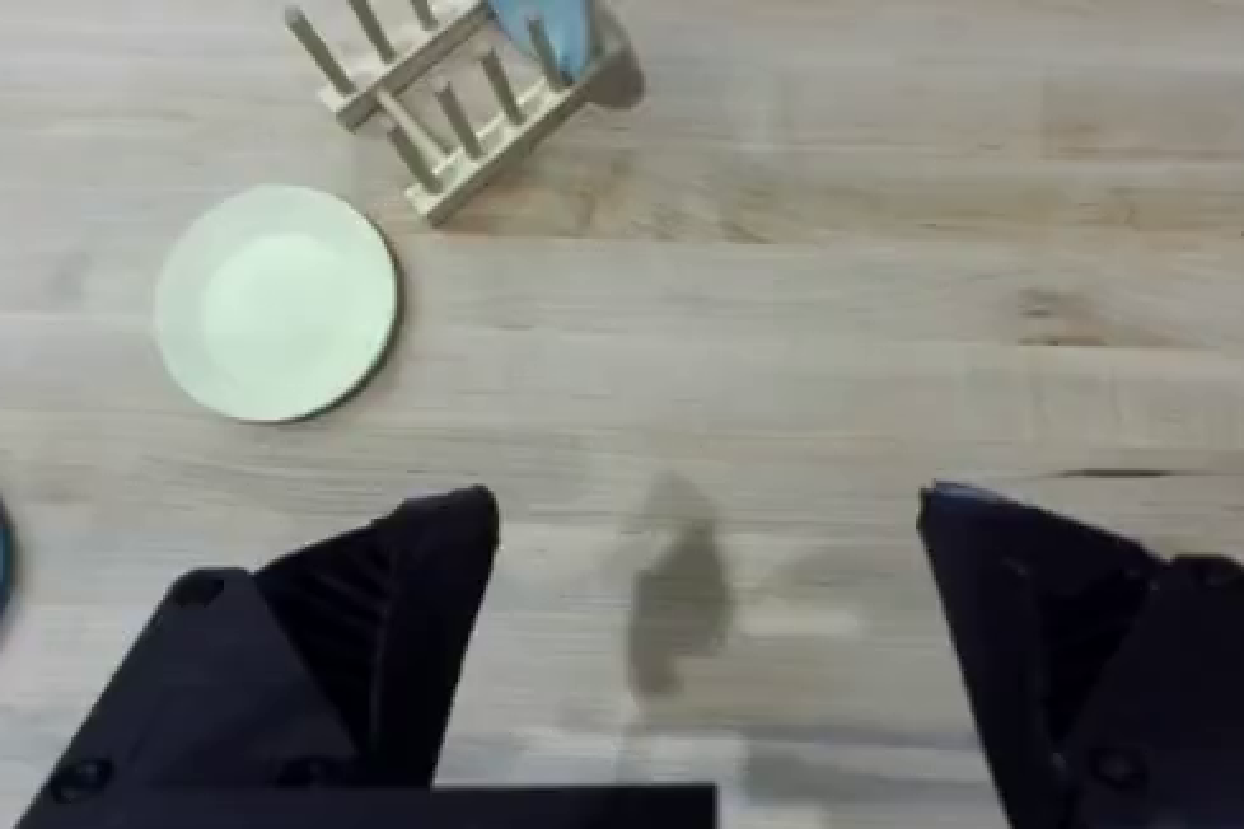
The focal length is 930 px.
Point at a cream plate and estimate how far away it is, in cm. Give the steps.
Location: (276, 291)
Edge pixels: (156, 303), (395, 303)
Size in pixels = 395 - 156 = 239 px
Physical size ≈ 11.6 cm
Distance = focal length · physical size / size in pixels = 930 · 11.6 / 239 = 45.1 cm
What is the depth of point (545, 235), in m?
0.444
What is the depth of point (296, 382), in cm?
42.9
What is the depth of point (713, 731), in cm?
40.2
